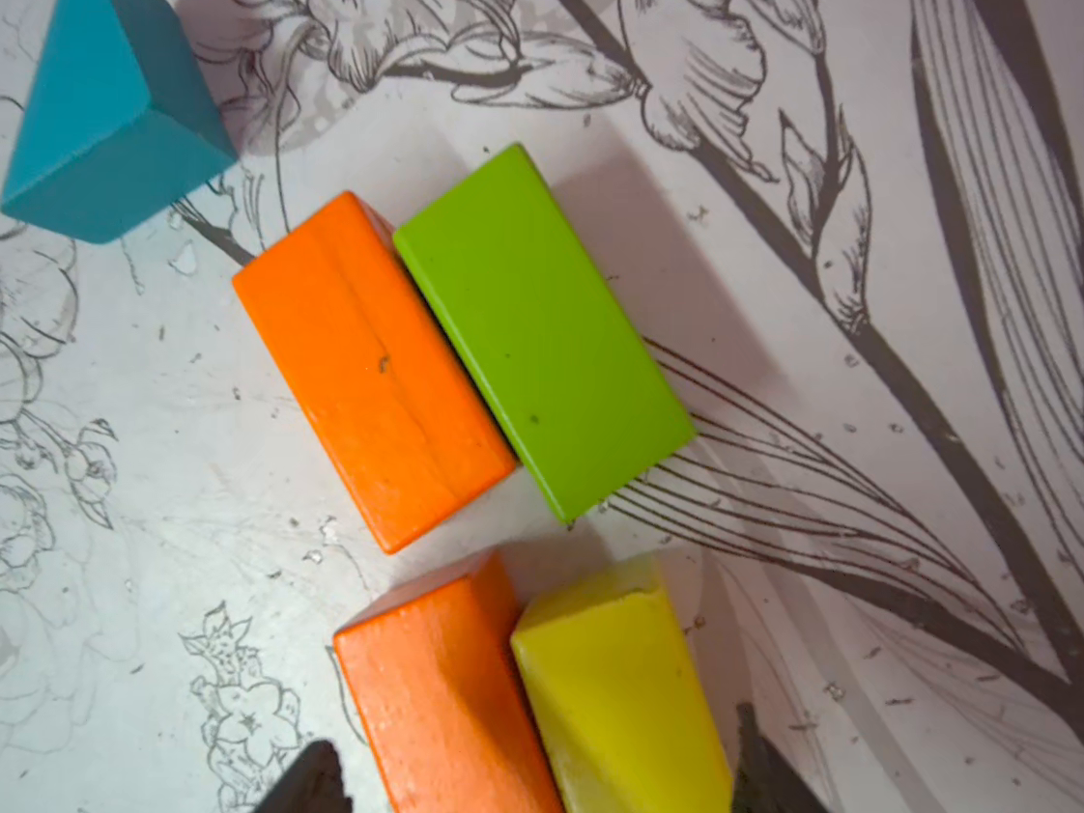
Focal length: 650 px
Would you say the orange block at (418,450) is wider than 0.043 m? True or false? false
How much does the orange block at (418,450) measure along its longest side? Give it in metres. 0.059 m
